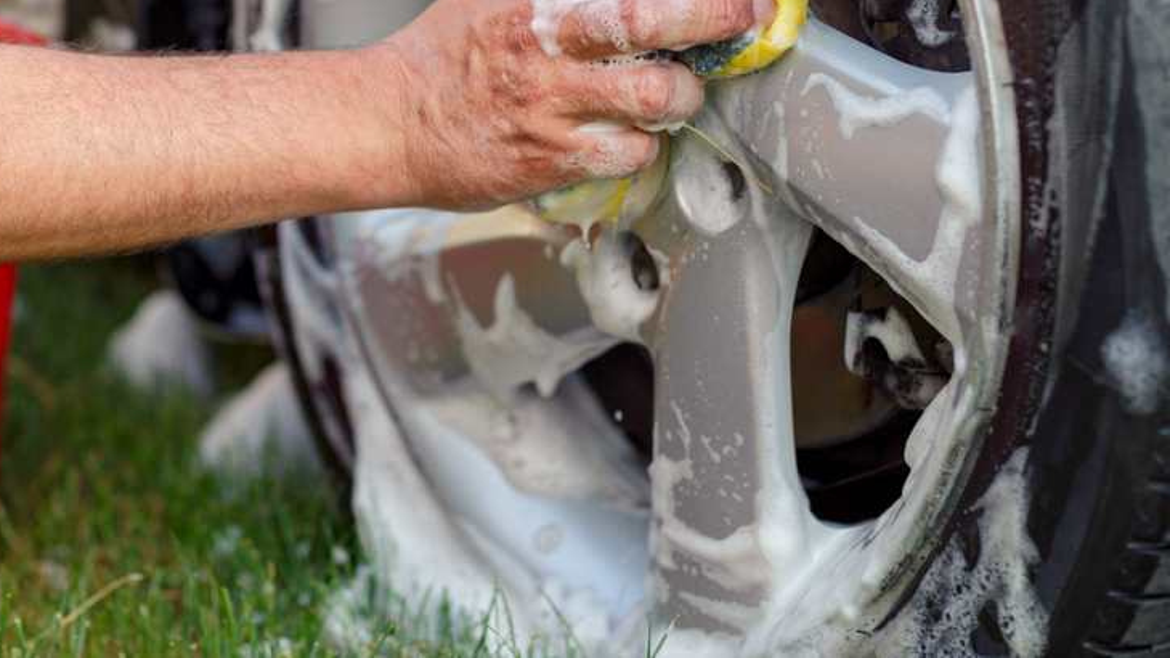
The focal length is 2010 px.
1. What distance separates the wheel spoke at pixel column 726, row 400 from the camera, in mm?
779 mm
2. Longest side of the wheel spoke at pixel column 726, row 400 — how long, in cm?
18.1 cm
